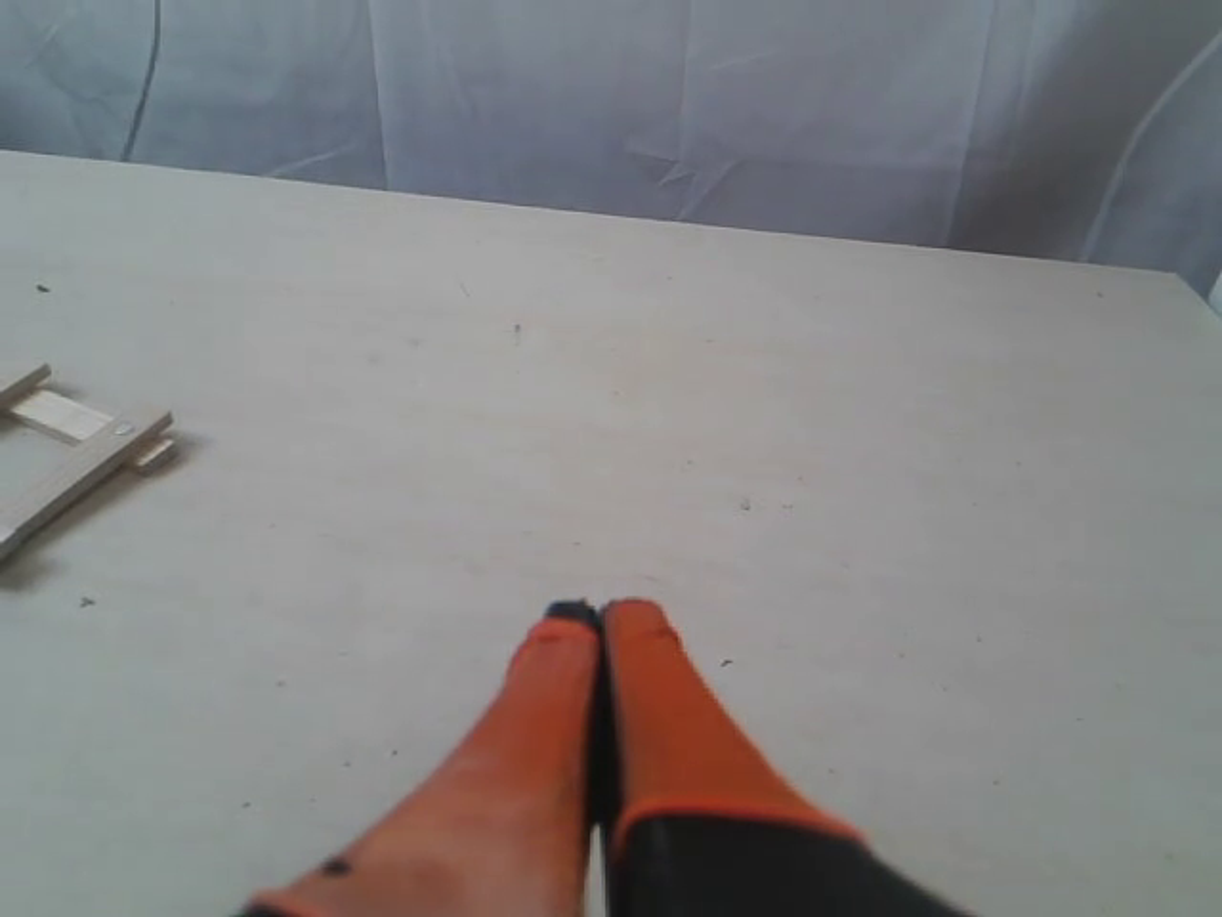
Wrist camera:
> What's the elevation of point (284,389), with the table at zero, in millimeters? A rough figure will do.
0
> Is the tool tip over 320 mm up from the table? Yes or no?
no
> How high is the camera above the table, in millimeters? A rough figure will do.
264
